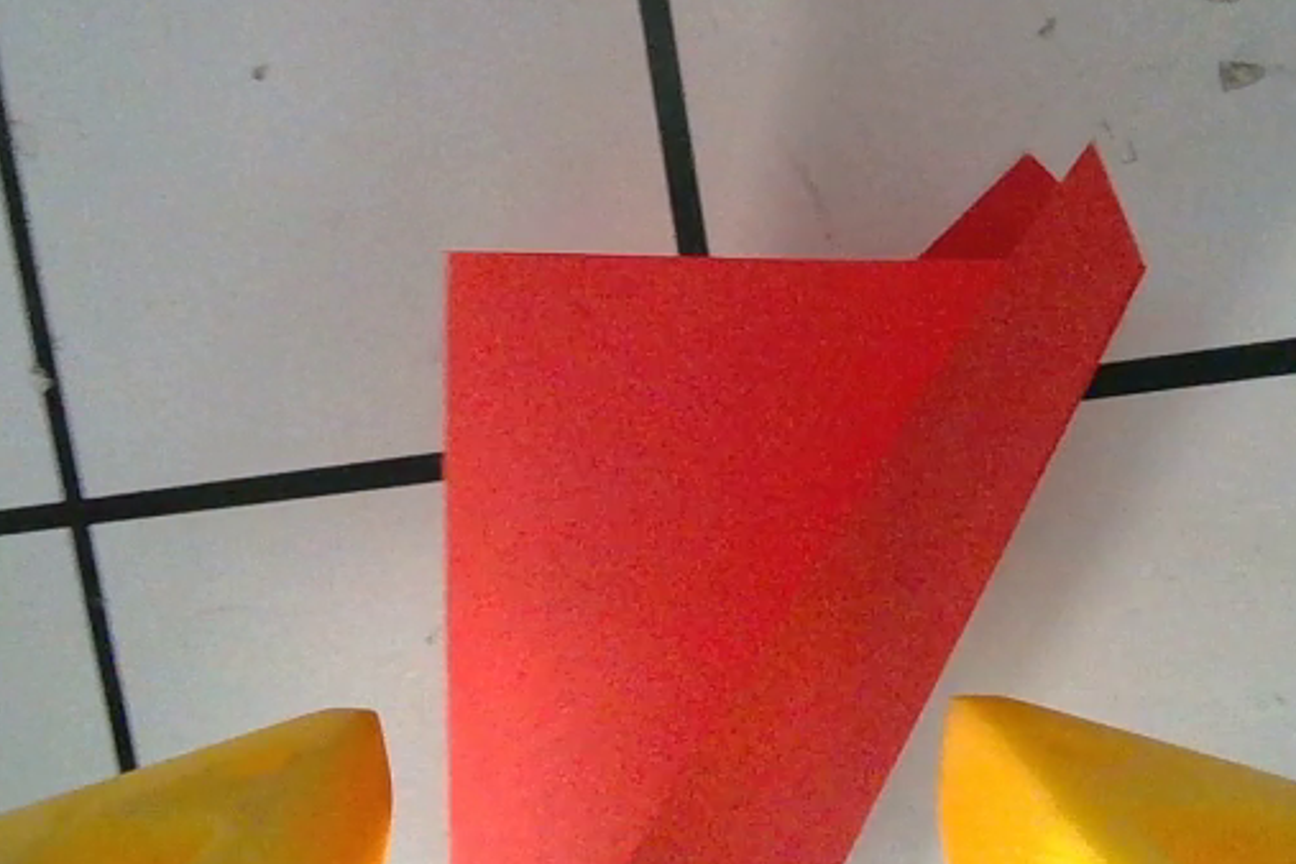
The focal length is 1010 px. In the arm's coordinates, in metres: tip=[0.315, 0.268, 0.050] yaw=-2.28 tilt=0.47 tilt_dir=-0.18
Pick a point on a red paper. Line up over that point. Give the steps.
Red paper: pixel (742, 479)
Where the gripper would land: (715, 661)
Error right in the picture ≈ 0.004 m
Error up in the picture ≈ 0.022 m
Picture right, in the arm's axes = (cos(yaw), sin(yaw)) = (cos(-2.28), sin(-2.28)) = (-0.651, -0.759)
Picture up, in the arm's axes = (-sin(yaw), cos(yaw)) = (0.759, -0.651)
Move = error right * picture right + error up * picture up = 0.004 * (-0.651, -0.759) + 0.022 * (0.759, -0.651) = (0.014, -0.017) m
Target = tip + move = (0.315, 0.268) + (0.014, -0.017) = (0.329, 0.251) m
Distance to move = sqrt(0.014^2 + (-0.017)^2) = 0.022 m
Lined up before the move (within 0.02 m)? 0.022 >= 0.02, so no
